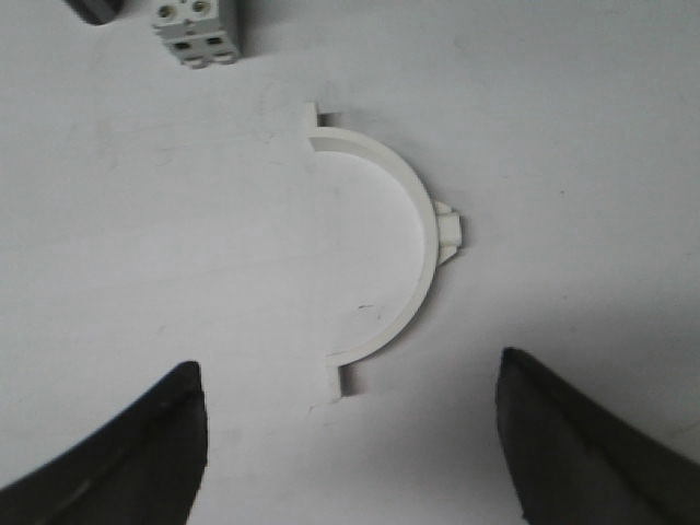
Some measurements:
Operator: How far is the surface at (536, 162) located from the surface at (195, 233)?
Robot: 0.190 m
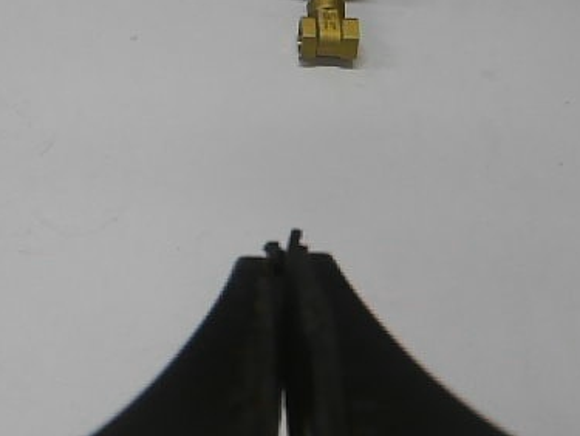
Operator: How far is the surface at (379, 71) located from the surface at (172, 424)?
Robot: 0.390 m
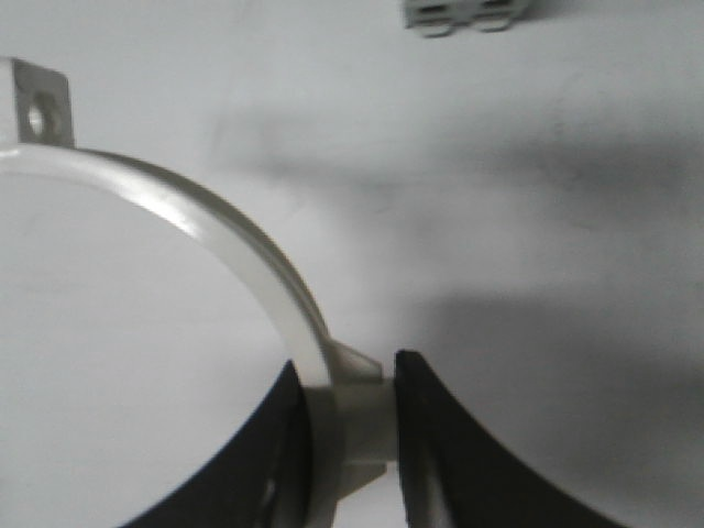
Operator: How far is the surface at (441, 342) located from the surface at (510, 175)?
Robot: 0.059 m
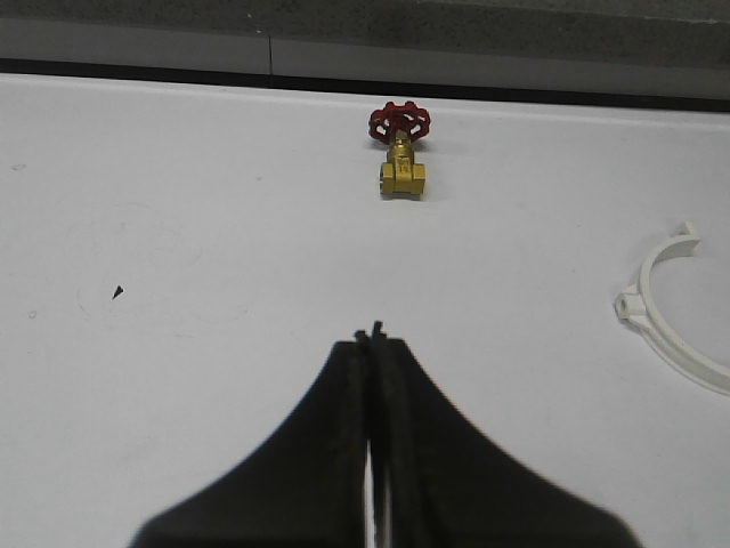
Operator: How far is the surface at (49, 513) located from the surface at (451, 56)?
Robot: 0.450 m
